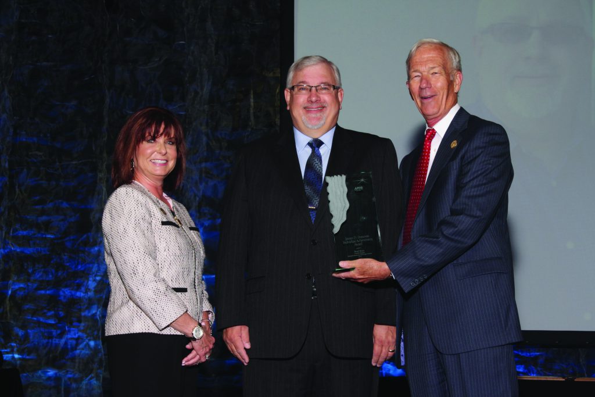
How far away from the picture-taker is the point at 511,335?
185 centimetres

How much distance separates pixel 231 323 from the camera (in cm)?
201

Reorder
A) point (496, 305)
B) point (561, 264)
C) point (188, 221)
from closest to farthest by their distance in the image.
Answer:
point (496, 305) → point (188, 221) → point (561, 264)

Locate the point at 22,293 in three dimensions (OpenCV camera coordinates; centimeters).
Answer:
(-179, 62, 373)

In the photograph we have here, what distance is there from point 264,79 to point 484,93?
1.39m

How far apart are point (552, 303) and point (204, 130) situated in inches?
93.1

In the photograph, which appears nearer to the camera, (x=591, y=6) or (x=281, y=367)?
(x=281, y=367)

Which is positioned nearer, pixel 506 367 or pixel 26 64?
pixel 506 367

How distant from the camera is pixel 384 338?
202 centimetres

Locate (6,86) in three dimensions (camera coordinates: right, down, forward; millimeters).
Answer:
(-1938, -746, 3820)

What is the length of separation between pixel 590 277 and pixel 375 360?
1.89m

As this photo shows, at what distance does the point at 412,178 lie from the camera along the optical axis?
2199mm

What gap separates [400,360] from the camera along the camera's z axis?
2.14 m

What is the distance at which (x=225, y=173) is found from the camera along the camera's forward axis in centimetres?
375

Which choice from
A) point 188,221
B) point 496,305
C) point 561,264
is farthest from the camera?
point 561,264

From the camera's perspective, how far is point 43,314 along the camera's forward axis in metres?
3.72

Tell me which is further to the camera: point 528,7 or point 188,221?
point 528,7

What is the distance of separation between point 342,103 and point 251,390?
1.98 m

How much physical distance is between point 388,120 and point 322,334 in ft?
5.81

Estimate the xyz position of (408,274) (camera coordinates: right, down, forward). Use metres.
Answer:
(0.37, 0.25, 1.90)

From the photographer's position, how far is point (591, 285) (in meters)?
3.27

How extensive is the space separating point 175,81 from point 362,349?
2.46 metres

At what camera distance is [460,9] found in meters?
3.47
